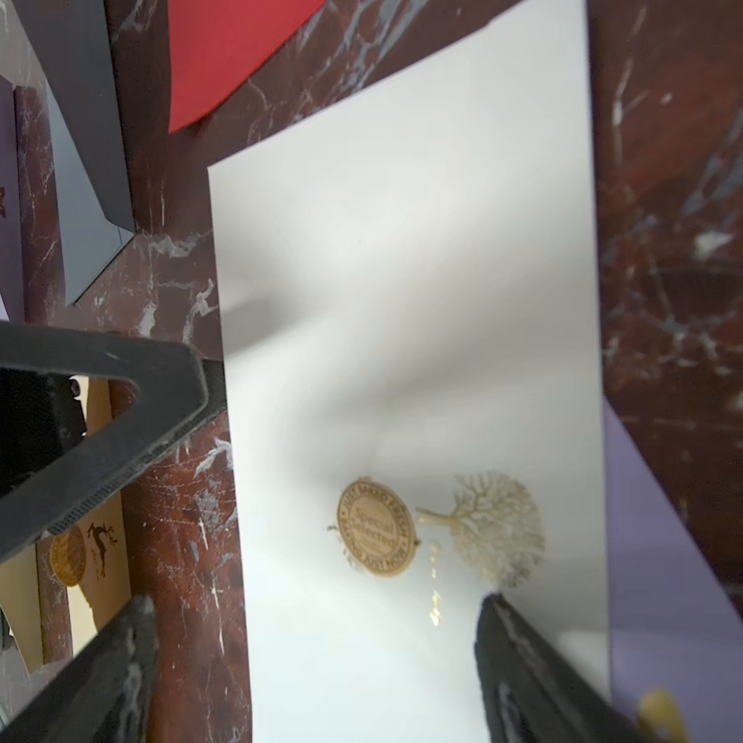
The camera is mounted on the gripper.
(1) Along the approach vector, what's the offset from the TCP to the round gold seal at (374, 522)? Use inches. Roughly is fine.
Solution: about 1 in
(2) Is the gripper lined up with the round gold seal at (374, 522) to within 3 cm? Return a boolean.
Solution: true
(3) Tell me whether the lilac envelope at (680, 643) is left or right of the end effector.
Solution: right
